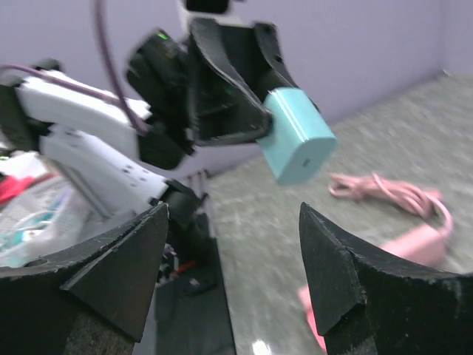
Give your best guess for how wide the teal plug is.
0.040 metres
